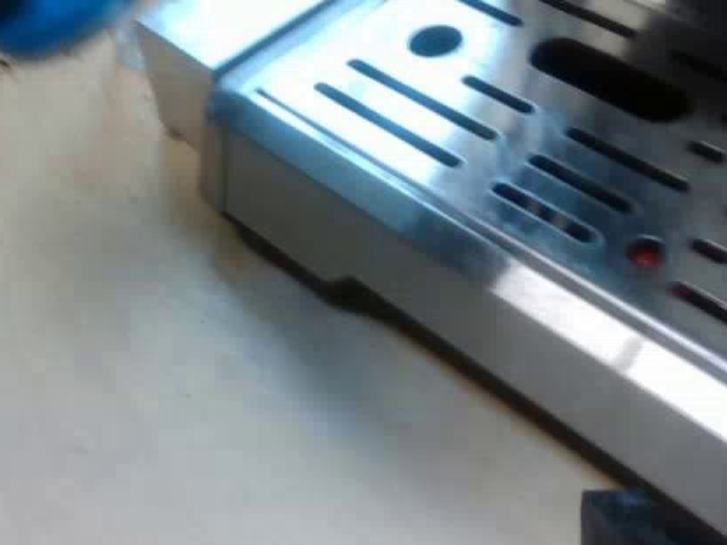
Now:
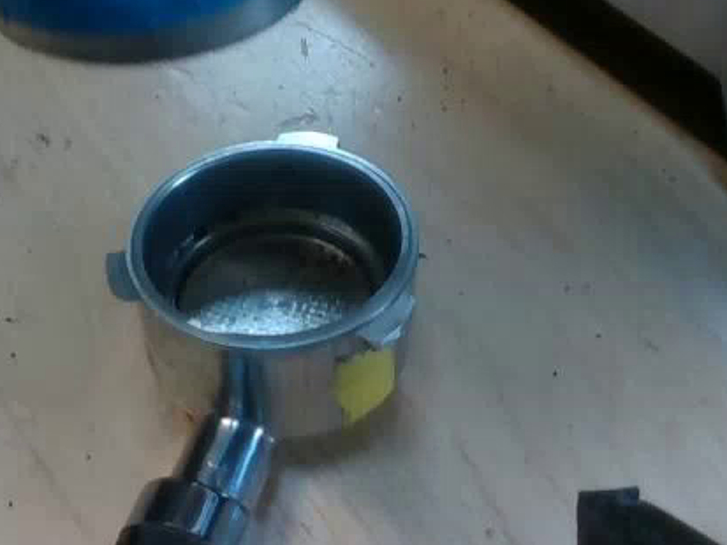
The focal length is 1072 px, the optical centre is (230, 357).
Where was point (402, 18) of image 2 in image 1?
[458, 479]
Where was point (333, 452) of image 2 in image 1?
out of view
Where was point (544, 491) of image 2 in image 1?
out of view
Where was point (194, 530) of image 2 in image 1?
out of view
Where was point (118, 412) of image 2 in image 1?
out of view
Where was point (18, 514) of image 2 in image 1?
out of view
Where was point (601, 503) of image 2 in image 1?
on the gripper
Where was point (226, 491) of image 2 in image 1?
out of view
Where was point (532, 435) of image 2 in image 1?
out of view
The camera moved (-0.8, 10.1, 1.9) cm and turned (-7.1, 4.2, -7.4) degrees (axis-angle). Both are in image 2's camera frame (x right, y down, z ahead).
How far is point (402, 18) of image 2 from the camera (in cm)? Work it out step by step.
In image 1: (458, 479)
Lens distortion: small
Corrected for the turn = (458, 479) rotated by (7.1, -4.2, 7.4) degrees = (367, 368)
Parallax in y = 368 - 18 = 350 px
Pixels from centre = 368 - 357 = 11 px
Depth = (focal length · move down - pixels from centre · move ahead) / parallax = (1072 · 10.1 - 11 · 1.9) / 350 = (10827.2 - 20.9) / 350 = 10806.3 / 350 = 30.9 cm
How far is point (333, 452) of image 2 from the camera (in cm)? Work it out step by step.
In image 1: out of view, so can't triangulate
Estimated depth ≈ 23.4 cm
